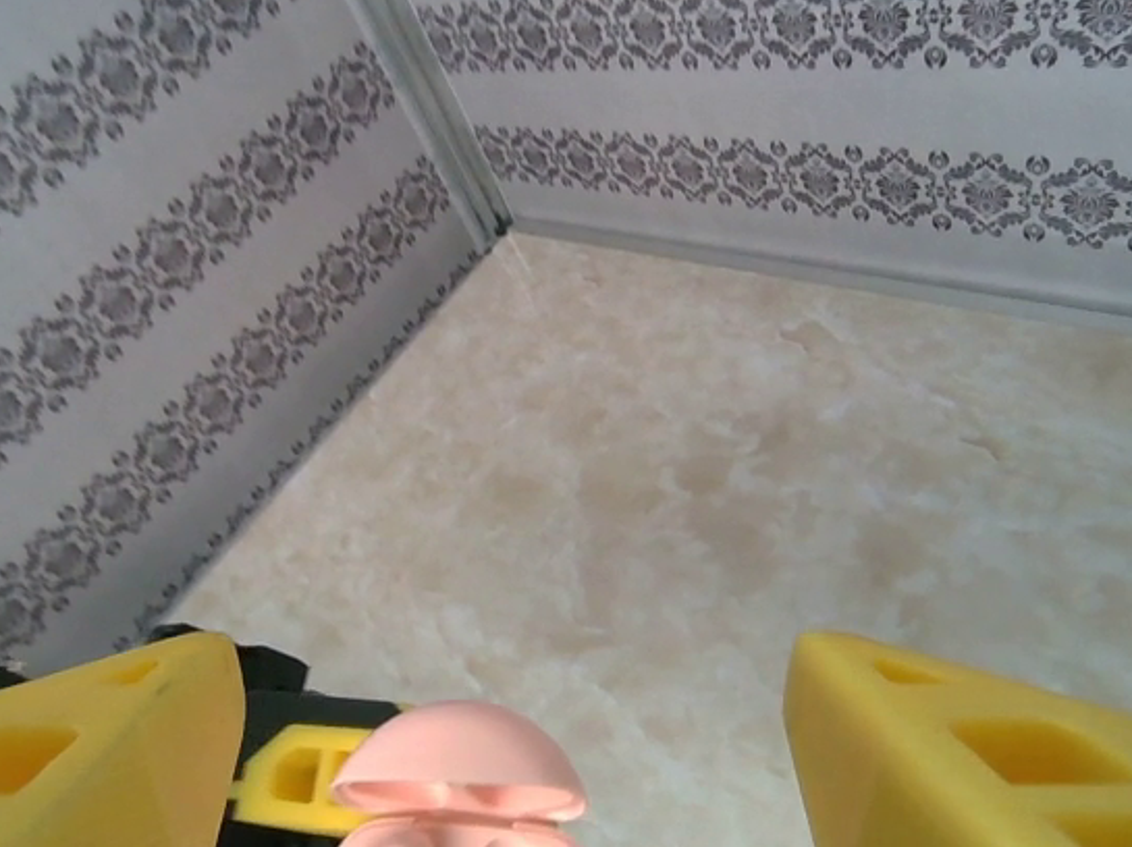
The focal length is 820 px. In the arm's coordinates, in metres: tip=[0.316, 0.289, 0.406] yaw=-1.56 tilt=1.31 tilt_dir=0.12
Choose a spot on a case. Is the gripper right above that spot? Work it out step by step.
Case: at (457, 787)
Spot straight below the gripper: below the picture
Offset right in the picture: about -0.036 m
Offset up in the picture: about 0.013 m
Picture right, in the arm's axes = (cos(yaw), sin(yaw)) = (cos(-1.56), sin(-1.56)) = (0.011, -1.000)
Picture up, in the arm's axes = (-sin(yaw), cos(yaw)) = (1.000, 0.011)
Move = offset right * picture right + offset up * picture up = -0.036 * (0.011, -1.000) + 0.013 * (1.000, 0.011) = (0.013, 0.036) m
Target = tip + move = (0.316, 0.289) + (0.013, 0.036) = (0.329, 0.325) m
Distance to move = sqrt(0.013^2 + 0.036^2) = 0.038 m
Lined up (within 0.02 m)? 0.038 >= 0.02, so no
